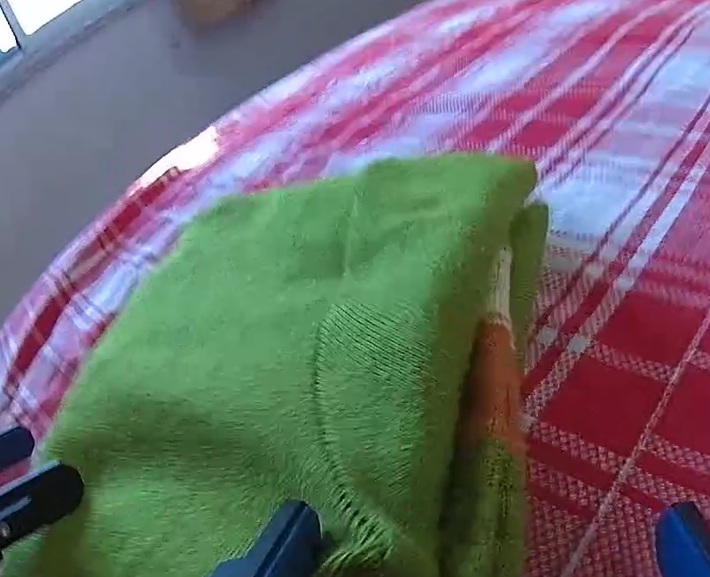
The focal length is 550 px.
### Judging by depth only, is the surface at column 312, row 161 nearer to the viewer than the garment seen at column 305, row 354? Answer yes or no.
no

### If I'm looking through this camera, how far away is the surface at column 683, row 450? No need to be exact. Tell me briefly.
Somewhere near 13 centimeters.

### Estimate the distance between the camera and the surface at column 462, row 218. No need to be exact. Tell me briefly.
The surface at column 462, row 218 sits about 18 centimeters away.

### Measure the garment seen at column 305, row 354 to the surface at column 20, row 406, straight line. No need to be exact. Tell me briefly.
It comes to 33 centimeters.

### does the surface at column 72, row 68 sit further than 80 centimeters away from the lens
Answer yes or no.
yes

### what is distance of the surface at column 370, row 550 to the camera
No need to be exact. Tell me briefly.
Roughly 10 centimeters.

